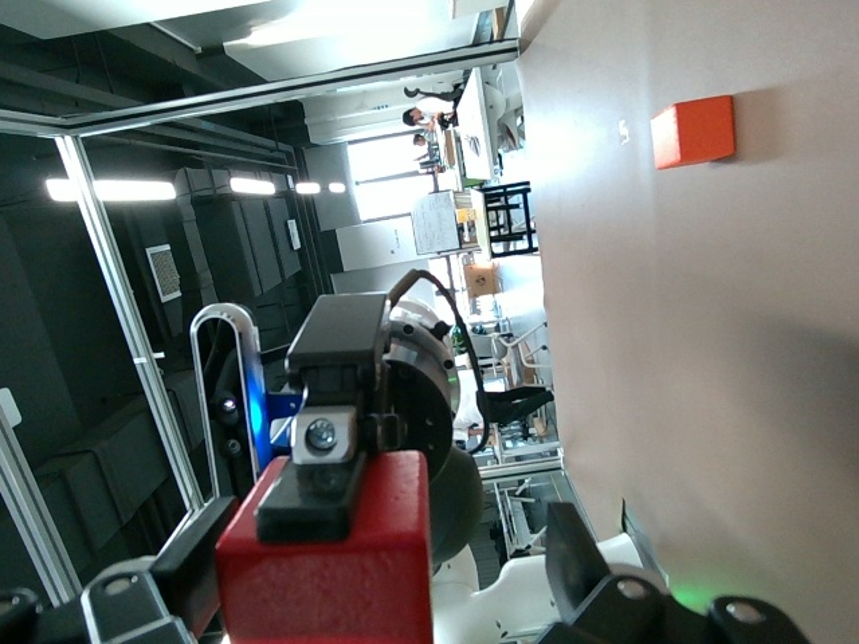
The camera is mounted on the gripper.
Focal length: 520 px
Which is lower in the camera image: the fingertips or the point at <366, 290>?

the fingertips

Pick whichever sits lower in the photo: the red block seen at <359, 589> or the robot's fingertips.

the red block seen at <359, 589>

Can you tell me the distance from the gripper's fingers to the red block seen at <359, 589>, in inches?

1.7

